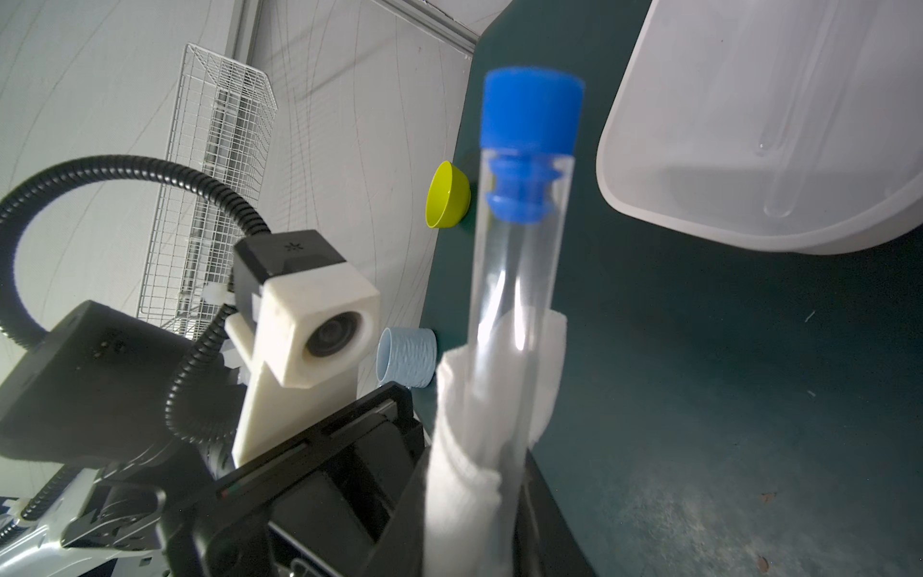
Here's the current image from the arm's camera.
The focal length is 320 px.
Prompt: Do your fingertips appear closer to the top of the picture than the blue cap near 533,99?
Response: No

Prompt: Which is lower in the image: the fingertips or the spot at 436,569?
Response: The spot at 436,569

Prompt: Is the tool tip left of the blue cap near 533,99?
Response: Yes

